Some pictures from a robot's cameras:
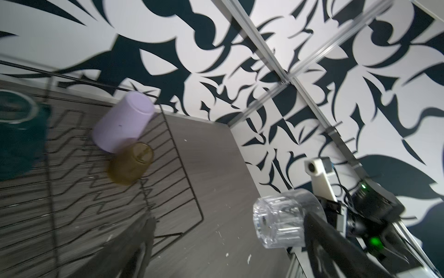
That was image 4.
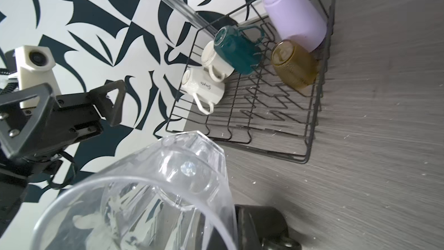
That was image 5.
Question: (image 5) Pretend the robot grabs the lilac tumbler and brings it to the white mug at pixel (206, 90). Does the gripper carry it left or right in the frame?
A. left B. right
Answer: A

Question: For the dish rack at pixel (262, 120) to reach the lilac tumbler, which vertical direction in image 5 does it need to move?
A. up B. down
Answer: A

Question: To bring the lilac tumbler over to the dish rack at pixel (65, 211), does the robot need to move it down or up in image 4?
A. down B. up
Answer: A

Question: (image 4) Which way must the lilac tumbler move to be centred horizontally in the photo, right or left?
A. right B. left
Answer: A

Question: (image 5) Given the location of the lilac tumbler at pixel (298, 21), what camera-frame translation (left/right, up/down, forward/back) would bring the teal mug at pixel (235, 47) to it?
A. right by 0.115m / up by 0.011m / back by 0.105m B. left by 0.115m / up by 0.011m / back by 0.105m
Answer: A

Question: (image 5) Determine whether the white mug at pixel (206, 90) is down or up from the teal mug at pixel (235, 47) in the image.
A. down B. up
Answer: A

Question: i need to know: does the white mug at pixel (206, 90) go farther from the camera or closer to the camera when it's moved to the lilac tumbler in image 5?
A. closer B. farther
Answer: A

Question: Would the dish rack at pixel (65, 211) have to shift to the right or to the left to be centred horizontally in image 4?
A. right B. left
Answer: A

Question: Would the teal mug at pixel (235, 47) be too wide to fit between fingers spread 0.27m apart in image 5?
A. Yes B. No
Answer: B

